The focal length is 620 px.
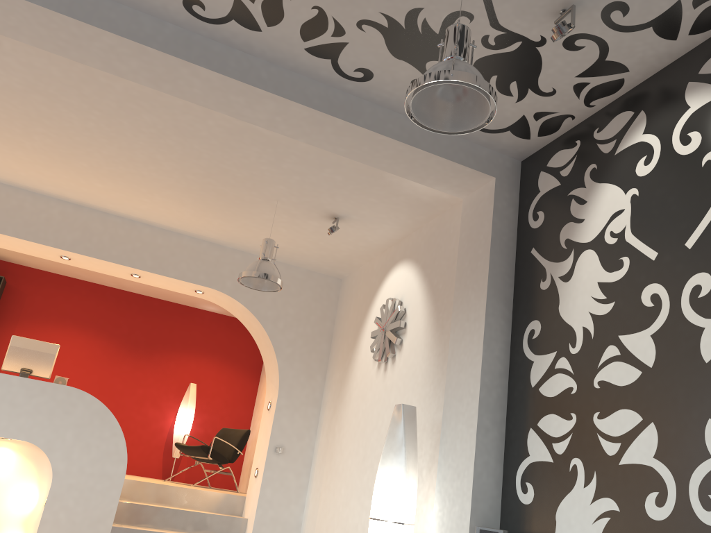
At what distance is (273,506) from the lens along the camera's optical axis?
620 cm

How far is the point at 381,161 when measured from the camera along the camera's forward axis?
4182 mm

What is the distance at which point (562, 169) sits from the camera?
3.83 meters

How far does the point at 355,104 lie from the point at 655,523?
9.04ft

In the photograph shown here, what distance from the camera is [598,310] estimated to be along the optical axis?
10.6 feet

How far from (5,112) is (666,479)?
497 centimetres

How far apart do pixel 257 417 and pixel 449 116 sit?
7.21 metres

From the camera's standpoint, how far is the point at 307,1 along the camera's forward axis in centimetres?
318

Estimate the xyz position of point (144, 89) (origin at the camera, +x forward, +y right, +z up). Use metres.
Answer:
(4.14, -1.42, 1.19)

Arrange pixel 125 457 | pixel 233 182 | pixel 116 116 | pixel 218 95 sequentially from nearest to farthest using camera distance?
pixel 218 95, pixel 116 116, pixel 233 182, pixel 125 457

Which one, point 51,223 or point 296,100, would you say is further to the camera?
point 51,223

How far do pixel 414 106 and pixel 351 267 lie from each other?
422 cm

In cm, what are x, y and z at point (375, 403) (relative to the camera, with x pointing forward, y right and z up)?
(543, 17, -121)

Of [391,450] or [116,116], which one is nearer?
[391,450]

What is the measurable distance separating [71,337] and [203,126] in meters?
5.43

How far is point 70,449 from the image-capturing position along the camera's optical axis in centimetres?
562

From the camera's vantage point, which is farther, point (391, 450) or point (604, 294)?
point (391, 450)

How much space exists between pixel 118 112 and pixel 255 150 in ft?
3.31

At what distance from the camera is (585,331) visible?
3261 mm

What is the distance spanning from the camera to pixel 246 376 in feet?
31.0

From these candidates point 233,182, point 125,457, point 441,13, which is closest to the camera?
point 441,13

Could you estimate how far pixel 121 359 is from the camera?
347 inches

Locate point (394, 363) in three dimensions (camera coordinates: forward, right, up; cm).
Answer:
(529, 34, -83)
